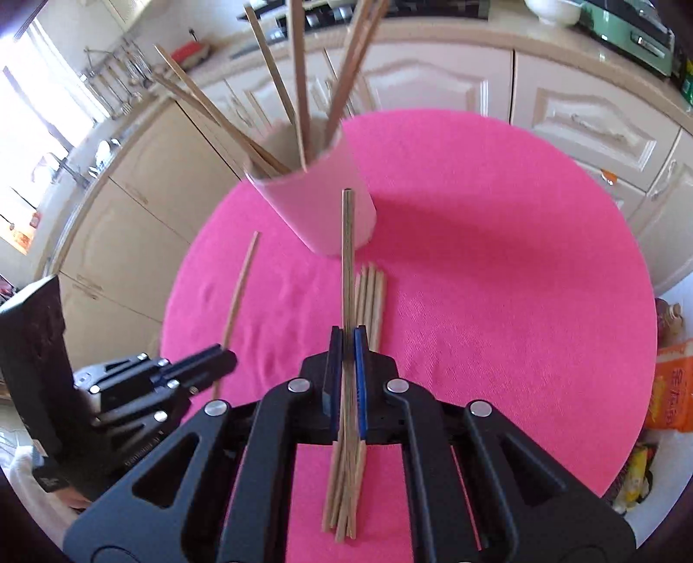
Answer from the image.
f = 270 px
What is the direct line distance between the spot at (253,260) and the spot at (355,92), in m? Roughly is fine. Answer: 0.51 meters.
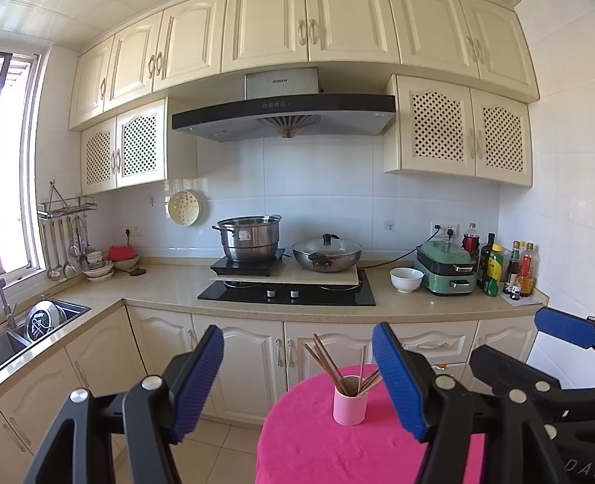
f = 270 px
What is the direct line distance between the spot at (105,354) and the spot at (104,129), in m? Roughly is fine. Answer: 1.26 meters.
